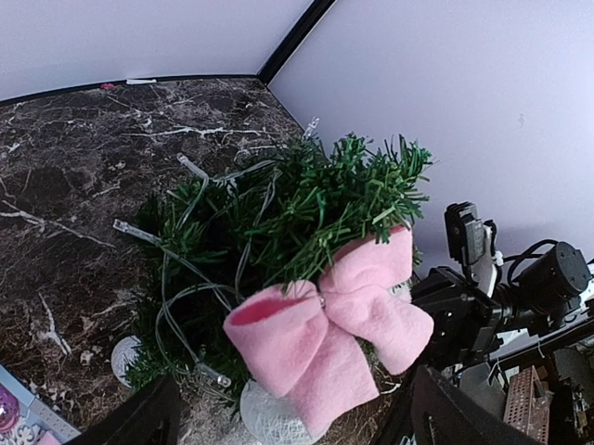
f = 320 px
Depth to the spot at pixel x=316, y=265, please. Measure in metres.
0.13
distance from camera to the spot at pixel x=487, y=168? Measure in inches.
23
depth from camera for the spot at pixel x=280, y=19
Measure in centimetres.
65
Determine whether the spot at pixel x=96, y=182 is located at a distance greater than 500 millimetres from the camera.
No.
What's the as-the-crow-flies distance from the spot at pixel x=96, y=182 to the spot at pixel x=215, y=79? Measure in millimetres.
393
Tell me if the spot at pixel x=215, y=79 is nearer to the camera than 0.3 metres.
No.
